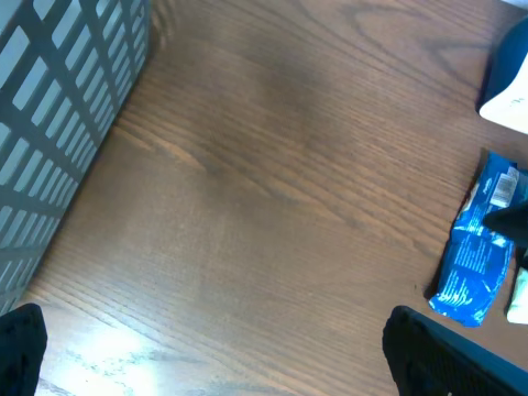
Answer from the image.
Question: How far are you from the blue packet near (477,251)? Measure from the fingertips.
[A] 77.3 cm
[B] 39.5 cm
Answer: B

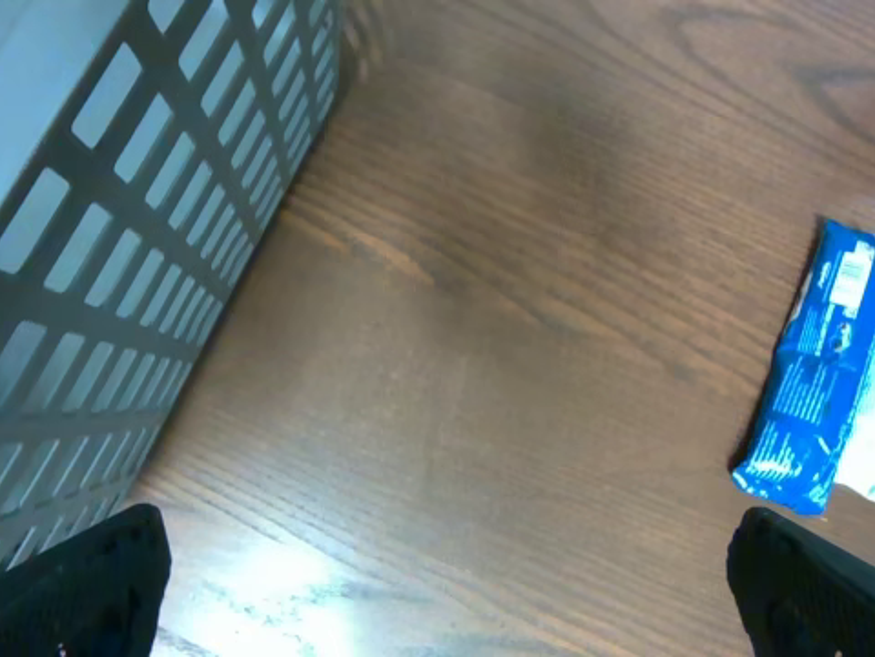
Question: How far are you from the blue packet near (824,349)? Measure from the fingertips.
[A] 17.3 cm
[B] 79.5 cm
[C] 37.0 cm
Answer: C

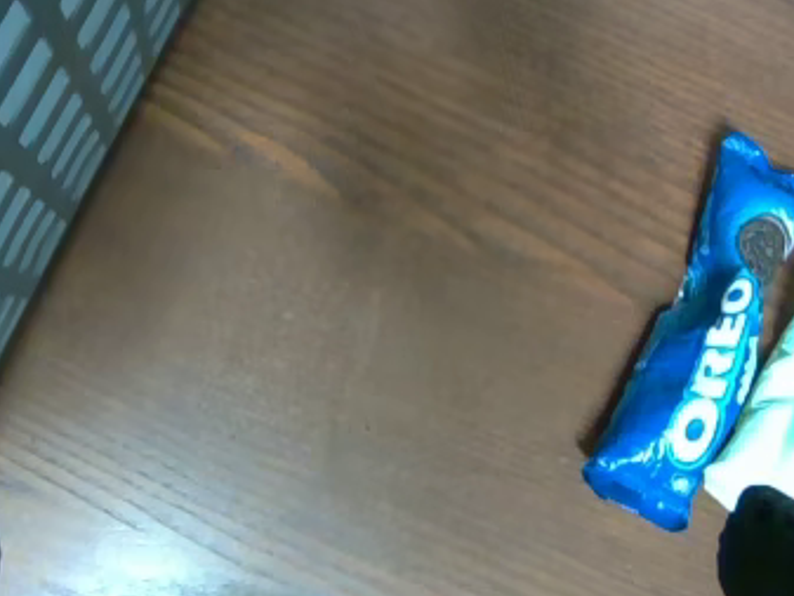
Question: How far are you from the blue packet near (696,368)? Measure from the fingertips.
[A] 3.1 cm
[B] 29.3 cm
[C] 13.9 cm
[D] 6.6 cm
Answer: B

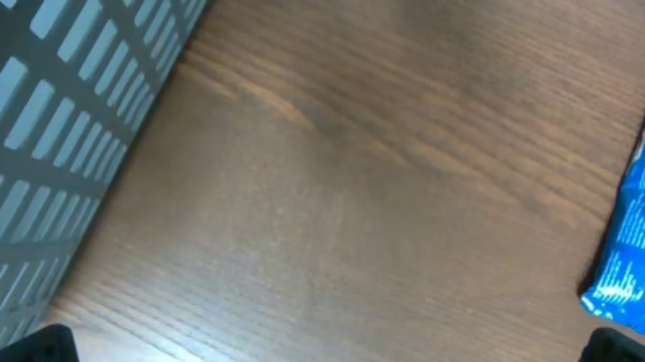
Question: How far are you from the blue packet near (626,297)? Measure from the fingertips.
[A] 23.3 cm
[B] 34.5 cm
Answer: B

